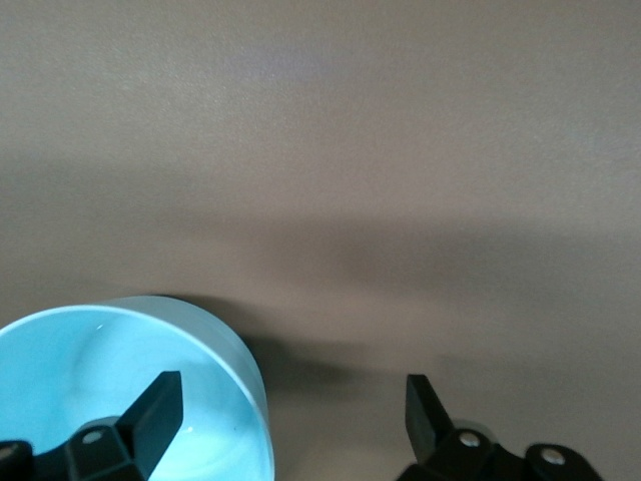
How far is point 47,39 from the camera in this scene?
0.518ft

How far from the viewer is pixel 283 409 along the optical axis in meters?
0.18

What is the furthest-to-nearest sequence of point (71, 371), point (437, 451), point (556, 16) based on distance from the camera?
1. point (71, 371)
2. point (556, 16)
3. point (437, 451)

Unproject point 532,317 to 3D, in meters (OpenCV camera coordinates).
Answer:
(0.093, 0.033, 0.171)

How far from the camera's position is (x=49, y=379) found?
6.54 inches

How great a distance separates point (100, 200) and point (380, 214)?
122 millimetres

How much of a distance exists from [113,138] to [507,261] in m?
0.18

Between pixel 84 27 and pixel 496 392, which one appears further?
pixel 496 392

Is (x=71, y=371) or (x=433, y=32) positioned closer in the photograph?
(x=433, y=32)

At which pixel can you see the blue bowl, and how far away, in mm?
(109, 390), 179 mm

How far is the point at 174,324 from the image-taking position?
131 mm

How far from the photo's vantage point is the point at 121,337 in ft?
0.58

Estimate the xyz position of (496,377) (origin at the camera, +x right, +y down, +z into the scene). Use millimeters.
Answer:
(79, 62, 176)

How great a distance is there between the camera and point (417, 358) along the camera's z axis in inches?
6.90

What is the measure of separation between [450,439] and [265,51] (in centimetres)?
15.2

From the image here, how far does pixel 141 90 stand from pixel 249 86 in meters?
0.04

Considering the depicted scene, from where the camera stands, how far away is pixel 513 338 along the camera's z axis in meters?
0.17

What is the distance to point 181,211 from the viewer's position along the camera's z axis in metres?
0.17
